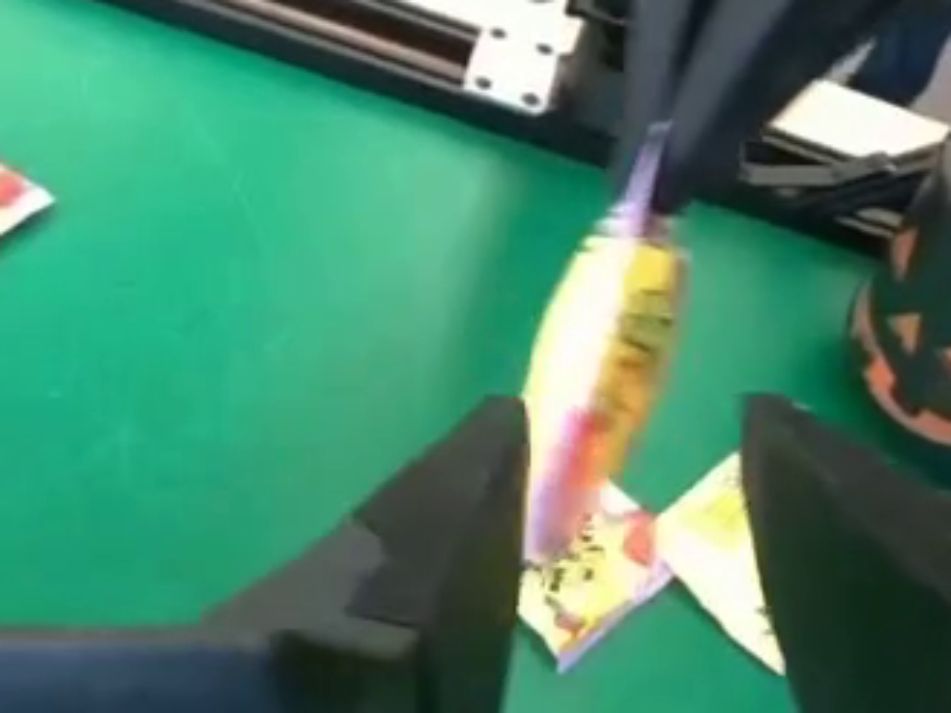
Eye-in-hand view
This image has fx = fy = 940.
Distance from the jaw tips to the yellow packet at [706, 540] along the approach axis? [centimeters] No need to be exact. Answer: 25
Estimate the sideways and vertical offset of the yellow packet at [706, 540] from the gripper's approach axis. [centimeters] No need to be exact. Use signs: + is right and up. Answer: +5, -19
